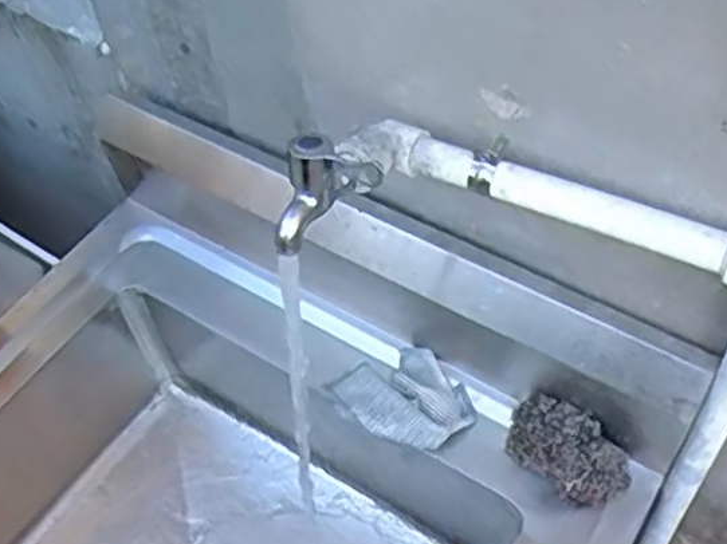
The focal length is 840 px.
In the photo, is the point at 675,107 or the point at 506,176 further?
the point at 506,176

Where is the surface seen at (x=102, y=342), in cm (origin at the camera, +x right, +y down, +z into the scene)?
(-26.0, 7.0, 83.6)

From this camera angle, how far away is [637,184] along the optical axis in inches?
21.47

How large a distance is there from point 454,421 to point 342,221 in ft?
0.62

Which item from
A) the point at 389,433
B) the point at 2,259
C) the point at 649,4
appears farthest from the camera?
the point at 2,259

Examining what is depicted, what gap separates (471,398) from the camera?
73.0cm

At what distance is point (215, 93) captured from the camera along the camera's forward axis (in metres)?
0.76

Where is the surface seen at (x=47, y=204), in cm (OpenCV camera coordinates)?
(-43.5, -9.3, 115.9)

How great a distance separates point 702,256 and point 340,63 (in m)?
0.30

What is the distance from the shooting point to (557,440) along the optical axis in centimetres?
64.9

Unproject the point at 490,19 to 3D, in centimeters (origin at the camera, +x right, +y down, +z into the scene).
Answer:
(7.7, -15.4, 51.4)

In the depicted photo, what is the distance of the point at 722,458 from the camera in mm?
677

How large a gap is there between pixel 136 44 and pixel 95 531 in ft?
1.61

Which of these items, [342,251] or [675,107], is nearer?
[675,107]

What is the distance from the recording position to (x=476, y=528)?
0.83 meters

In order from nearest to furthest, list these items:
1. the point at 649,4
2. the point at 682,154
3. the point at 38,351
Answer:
the point at 649,4 < the point at 682,154 < the point at 38,351

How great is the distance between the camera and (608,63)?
49.3cm

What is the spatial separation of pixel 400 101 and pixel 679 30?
22.4 centimetres

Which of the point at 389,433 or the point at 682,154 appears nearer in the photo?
the point at 682,154

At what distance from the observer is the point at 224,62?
0.73 meters

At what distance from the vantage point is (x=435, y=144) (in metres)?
0.57

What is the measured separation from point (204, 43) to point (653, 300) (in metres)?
0.43

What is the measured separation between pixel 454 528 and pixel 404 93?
17.43 inches
